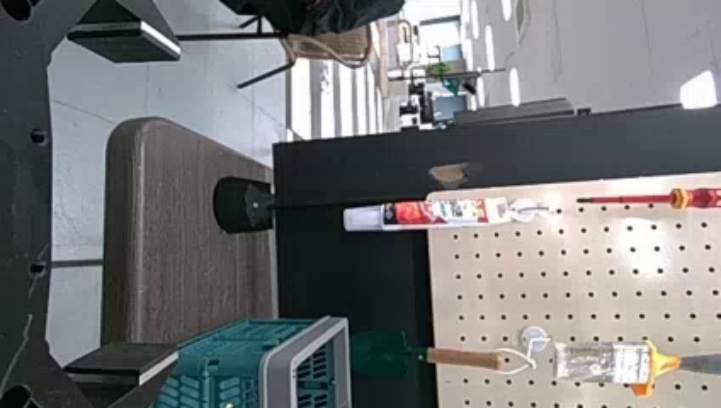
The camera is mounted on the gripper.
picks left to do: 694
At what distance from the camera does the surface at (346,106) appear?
Approximately 431.9 cm.

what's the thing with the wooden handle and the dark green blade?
it's a garden trowel.

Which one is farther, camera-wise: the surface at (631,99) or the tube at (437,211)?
The surface at (631,99).

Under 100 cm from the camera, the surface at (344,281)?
Yep.

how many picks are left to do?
there are 694 picks left to do.

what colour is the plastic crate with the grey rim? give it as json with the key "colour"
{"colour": "teal"}

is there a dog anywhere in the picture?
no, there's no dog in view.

